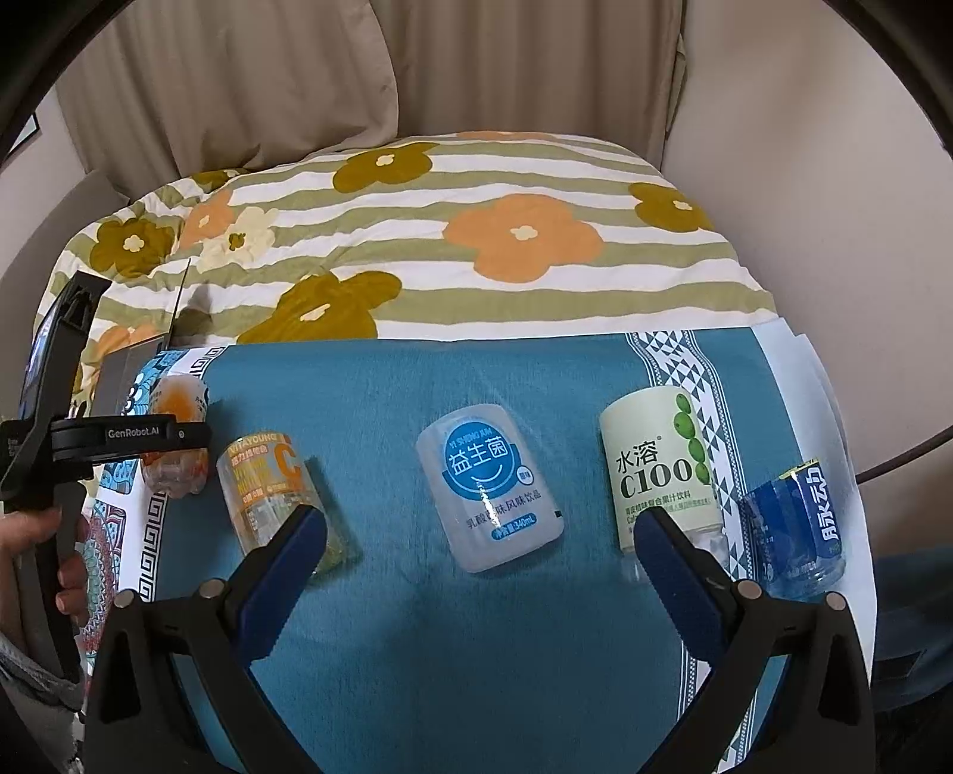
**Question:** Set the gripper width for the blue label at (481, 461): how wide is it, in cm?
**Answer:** 3.6 cm

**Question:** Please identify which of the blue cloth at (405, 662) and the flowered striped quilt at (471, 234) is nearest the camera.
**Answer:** The blue cloth

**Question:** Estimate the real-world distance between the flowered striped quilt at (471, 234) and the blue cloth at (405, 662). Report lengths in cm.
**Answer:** 65.6 cm

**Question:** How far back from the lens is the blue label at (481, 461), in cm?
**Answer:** 17.2 cm

